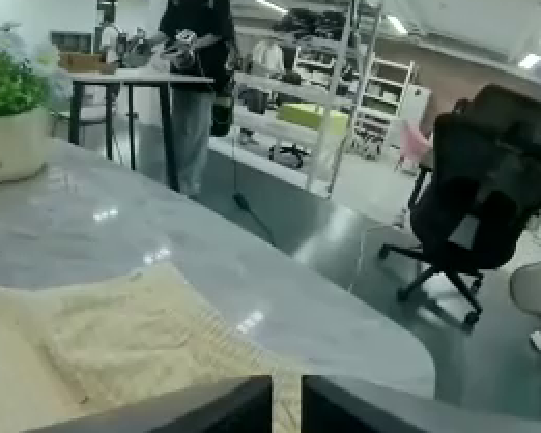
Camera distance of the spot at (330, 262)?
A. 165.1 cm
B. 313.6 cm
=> A
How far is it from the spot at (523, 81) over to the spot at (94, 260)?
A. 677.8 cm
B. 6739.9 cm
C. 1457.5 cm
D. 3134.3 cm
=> A
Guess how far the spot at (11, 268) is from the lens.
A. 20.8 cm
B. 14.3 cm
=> A
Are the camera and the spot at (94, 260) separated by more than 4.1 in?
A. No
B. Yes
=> B
